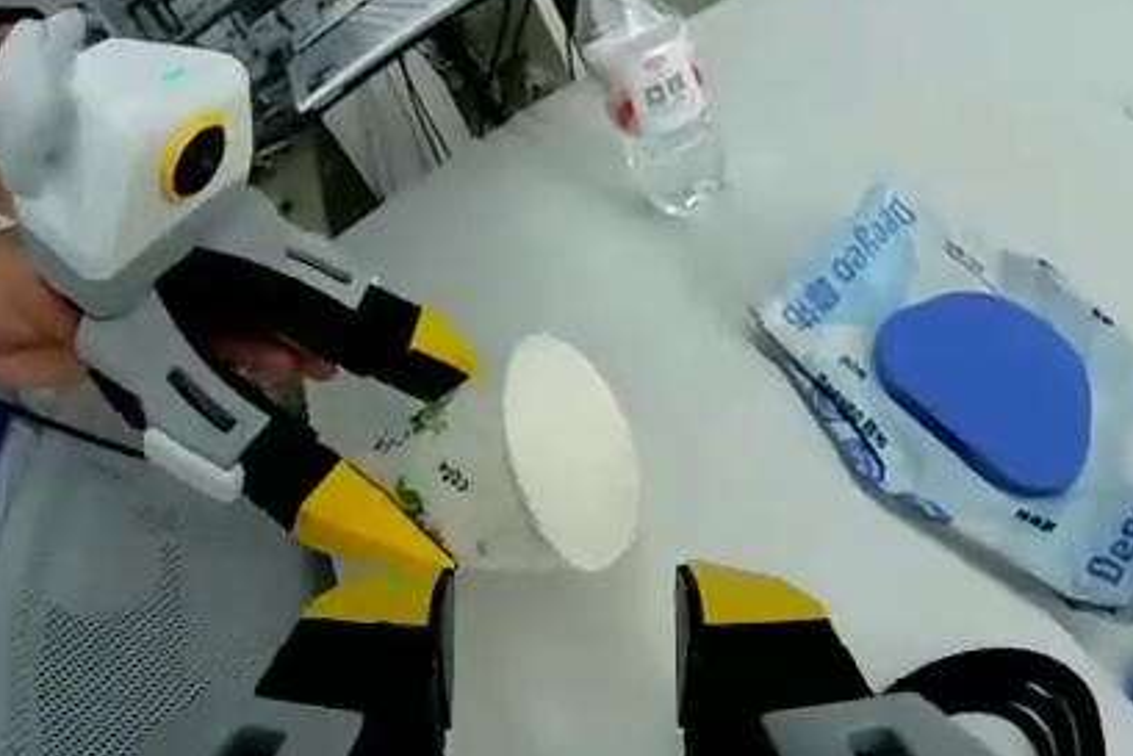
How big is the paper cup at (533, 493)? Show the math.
True size ≈ 6.2 cm
Edge pixels: (460, 389), (586, 568)
Size in pixels = sqrt((586 - 460)^2 + (568 - 389)^2) = 219 px
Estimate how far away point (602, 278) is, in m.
0.343
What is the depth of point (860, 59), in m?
0.389
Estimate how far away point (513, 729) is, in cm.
18.5
